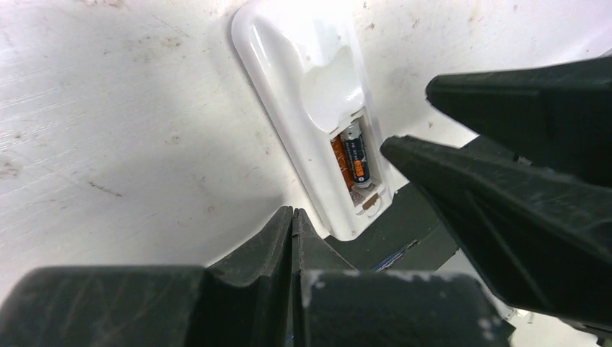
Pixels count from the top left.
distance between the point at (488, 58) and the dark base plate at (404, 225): 14 cm.
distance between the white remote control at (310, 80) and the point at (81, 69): 8 cm.
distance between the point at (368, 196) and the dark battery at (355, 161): 2 cm.
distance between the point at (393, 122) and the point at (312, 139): 8 cm.
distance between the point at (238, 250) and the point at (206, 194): 5 cm.
